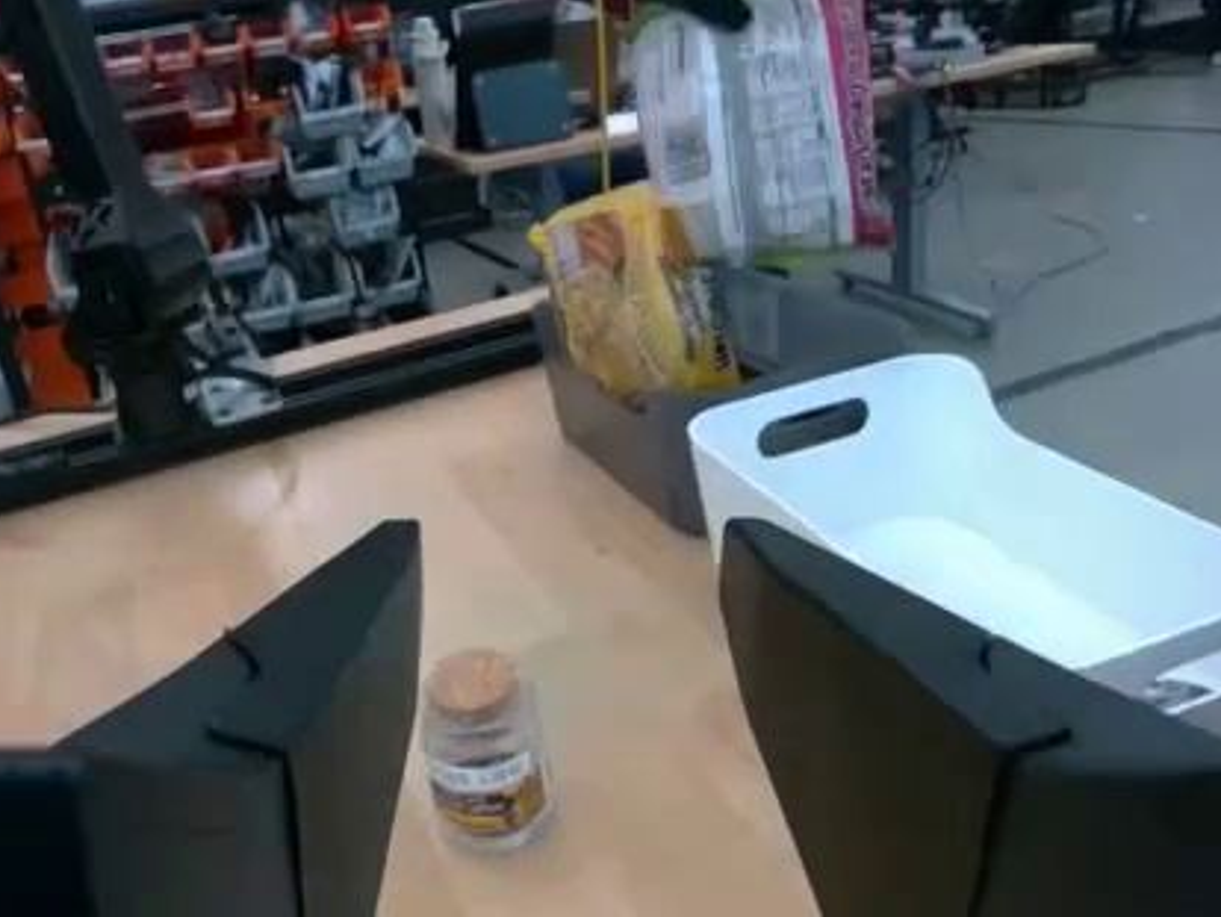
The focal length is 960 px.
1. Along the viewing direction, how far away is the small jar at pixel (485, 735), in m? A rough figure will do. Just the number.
0.30
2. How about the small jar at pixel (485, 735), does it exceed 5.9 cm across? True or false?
False.
